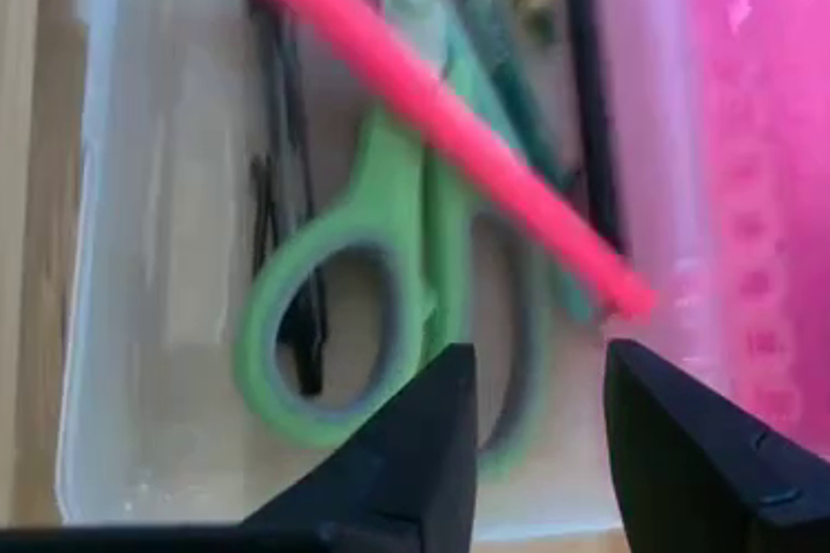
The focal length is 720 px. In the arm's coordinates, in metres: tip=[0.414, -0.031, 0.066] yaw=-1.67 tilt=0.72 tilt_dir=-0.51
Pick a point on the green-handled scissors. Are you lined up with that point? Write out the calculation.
Green-handled scissors: at (392, 299)
Going straight down, the gripper lands at: (425, 400)
Error right in the image: about -0.011 m
Error up in the image: about 0.021 m
Image right, in the arm's axes = (cos(yaw), sin(yaw)) = (cos(-1.67), sin(-1.67)) = (-0.099, -0.995)
Image up, in the arm's axes = (-sin(yaw), cos(yaw)) = (0.995, -0.099)
Move = error right * image right + error up * image up = -0.011 * (-0.099, -0.995) + 0.021 * (0.995, -0.099) = (0.022, 0.009) m
Target = tip + move = (0.414, -0.031) + (0.022, 0.009) = (0.436, -0.022) m
Distance to move = sqrt(0.022^2 + 0.009^2) = 0.024 m
Lined up (within 0.02 m)? 0.024 >= 0.02, so no
